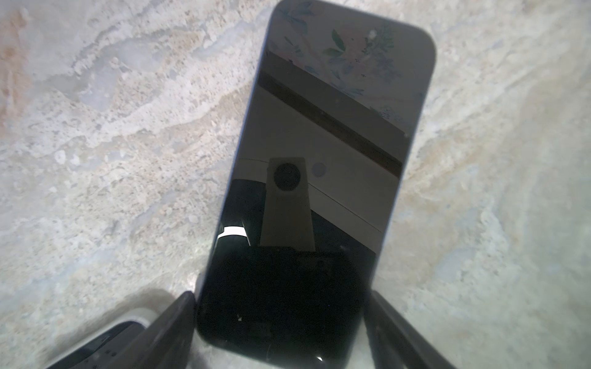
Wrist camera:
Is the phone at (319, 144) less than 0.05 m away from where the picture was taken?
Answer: No
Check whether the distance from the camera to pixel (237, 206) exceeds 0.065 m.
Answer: Yes
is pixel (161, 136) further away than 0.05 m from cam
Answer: Yes
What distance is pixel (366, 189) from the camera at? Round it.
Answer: 0.09 m
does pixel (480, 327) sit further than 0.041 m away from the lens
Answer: Yes
